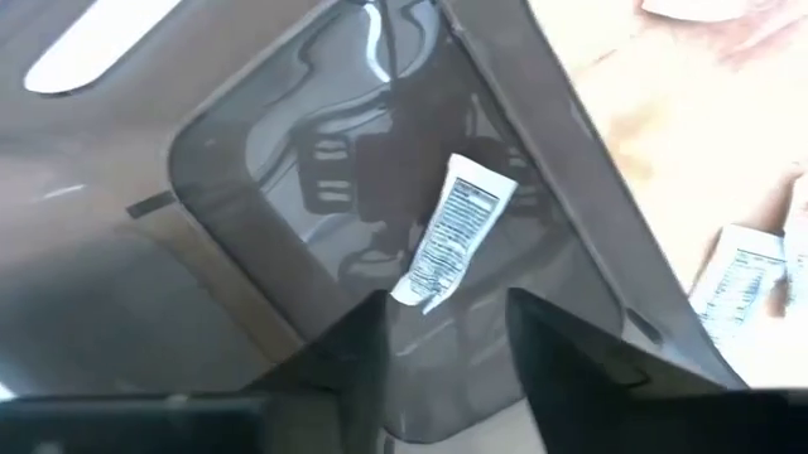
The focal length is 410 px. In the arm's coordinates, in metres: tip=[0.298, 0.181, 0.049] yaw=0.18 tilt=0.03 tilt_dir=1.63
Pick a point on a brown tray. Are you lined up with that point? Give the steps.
Brown tray: at (254, 165)
Where the gripper would land: (435, 246)
Offset right in the picture ≈ -0.067 m
Offset up in the picture ≈ 0.028 m
Picture right, in the arm's axes = (cos(yaw), sin(yaw)) = (cos(0.18), sin(0.18)) = (0.984, 0.179)
Picture up, in the arm's axes = (-sin(yaw), cos(yaw)) = (-0.179, 0.984)
Move = offset right · picture right + offset up · picture up = -0.067 · (0.984, 0.179) + 0.028 · (-0.179, 0.984) = (-0.071, 0.016) m
Target = tip + move = (0.298, 0.181) + (-0.071, 0.016) = (0.227, 0.197) m
Length of the move = √((-0.071)² + 0.016²) = 0.073 m
Lined up (within 0.02 m)? 0.073 ≥ 0.02, so no
